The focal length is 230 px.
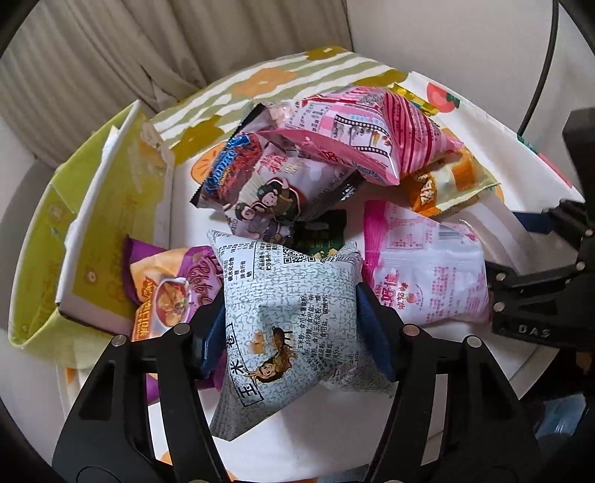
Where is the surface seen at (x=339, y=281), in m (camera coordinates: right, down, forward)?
(0.017, 0.021, 0.090)

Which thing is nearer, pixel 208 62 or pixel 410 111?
pixel 410 111

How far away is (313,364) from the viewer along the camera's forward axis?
2.97 inches

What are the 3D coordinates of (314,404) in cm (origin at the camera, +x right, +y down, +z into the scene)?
(1.2, 12.4, 12.7)

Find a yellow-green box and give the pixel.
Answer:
[86, 222]

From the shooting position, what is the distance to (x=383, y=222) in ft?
0.506

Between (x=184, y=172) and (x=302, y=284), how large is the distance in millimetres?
290

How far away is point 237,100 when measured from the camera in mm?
782

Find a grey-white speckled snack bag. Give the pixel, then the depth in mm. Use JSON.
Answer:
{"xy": [290, 319], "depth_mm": 80}

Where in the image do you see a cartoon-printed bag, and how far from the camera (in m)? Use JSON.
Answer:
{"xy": [275, 193], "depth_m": 0.150}

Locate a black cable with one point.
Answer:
(544, 74)

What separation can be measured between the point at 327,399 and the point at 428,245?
0.125 meters

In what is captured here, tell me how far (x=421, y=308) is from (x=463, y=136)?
0.232m

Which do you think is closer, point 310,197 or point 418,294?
point 418,294

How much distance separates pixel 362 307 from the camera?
0.297ft

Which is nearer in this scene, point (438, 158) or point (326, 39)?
point (438, 158)

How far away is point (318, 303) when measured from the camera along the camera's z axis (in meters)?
0.084

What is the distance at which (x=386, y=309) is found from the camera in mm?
84

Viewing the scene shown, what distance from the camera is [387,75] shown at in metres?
0.633

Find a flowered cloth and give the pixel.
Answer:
(483, 123)

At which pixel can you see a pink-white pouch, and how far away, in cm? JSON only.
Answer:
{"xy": [424, 271], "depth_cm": 12.2}

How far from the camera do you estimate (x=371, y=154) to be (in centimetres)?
11.0

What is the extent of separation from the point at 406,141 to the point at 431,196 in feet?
0.164
